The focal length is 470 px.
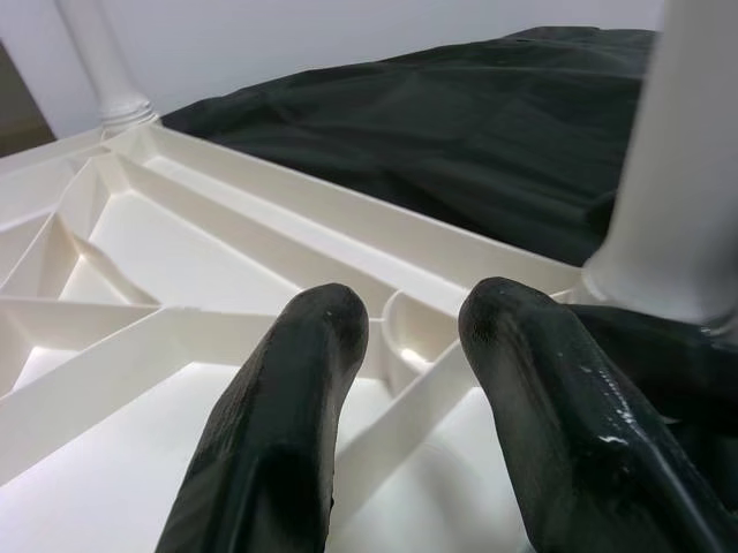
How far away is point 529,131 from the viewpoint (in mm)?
334

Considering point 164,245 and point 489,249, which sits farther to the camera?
point 164,245

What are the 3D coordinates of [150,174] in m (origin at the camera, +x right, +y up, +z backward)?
(-0.146, 0.064, -0.302)

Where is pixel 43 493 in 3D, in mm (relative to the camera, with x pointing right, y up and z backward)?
(-107, -71, -148)

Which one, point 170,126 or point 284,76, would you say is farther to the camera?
point 284,76

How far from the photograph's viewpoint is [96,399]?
168mm

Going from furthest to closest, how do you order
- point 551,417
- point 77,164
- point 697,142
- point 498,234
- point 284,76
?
point 284,76 > point 77,164 > point 498,234 > point 697,142 > point 551,417

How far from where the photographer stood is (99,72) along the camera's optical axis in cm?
42.6

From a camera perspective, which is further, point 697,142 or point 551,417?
point 697,142

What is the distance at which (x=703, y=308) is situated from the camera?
0.452 ft

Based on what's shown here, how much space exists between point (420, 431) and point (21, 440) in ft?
0.443

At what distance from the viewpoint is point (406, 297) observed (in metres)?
0.172

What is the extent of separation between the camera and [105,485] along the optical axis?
0.483 feet

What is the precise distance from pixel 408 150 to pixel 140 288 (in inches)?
7.86

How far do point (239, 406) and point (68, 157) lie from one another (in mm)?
396

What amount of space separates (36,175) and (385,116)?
27.4cm

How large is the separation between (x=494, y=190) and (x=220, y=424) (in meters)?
0.241

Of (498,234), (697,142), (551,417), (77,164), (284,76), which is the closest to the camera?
(551,417)

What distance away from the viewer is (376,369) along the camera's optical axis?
17.1 cm

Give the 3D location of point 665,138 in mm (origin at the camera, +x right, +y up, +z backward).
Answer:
(76, 35, -121)

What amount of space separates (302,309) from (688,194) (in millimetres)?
108

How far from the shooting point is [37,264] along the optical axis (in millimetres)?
231

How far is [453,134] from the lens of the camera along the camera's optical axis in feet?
1.140
